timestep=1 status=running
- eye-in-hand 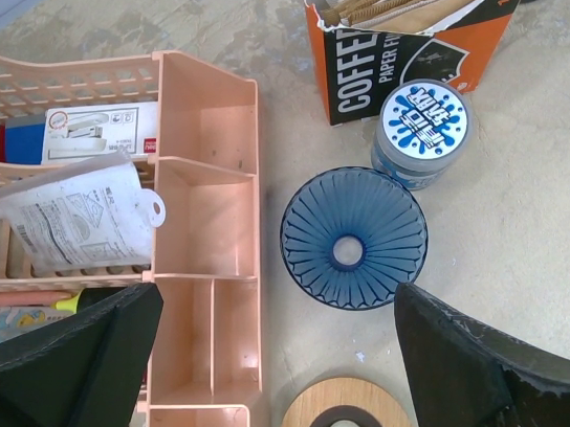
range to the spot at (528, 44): 36.5 cm.
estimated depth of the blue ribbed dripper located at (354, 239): 34.0 cm.
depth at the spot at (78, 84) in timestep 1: 33.5 cm.
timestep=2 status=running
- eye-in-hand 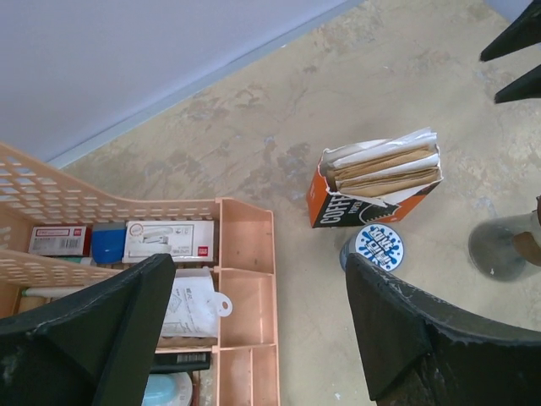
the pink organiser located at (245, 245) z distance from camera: 45.4 cm.
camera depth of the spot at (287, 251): 45.7 cm.
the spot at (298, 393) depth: 39.6 cm.
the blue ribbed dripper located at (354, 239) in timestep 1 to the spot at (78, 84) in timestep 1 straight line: 25.9 cm.
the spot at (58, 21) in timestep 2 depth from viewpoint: 36.6 cm.
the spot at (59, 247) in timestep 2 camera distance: 42.1 cm.
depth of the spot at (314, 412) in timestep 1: 29.3 cm.
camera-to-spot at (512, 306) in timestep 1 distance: 31.7 cm.
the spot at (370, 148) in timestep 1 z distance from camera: 36.0 cm.
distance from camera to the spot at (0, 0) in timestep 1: 44.2 cm.
